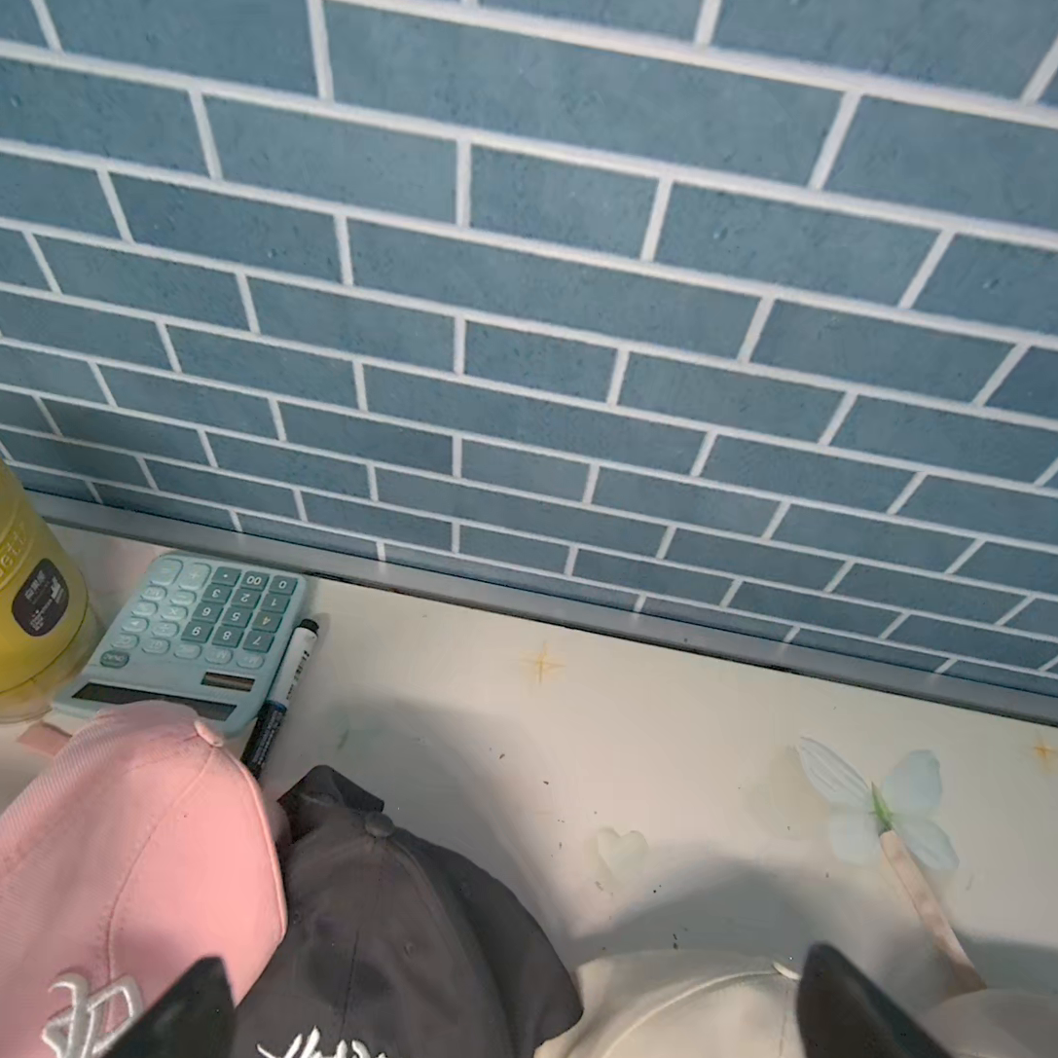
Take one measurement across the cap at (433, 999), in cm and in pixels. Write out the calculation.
True span ≈ 15.7 cm
Opposite edges: (270, 964), (566, 1028)
Span in pixels = √((566 − 270)² + (1028 − 964)²) = 303 px
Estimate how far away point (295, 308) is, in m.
0.38
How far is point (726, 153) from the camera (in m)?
0.29
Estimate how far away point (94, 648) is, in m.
0.45
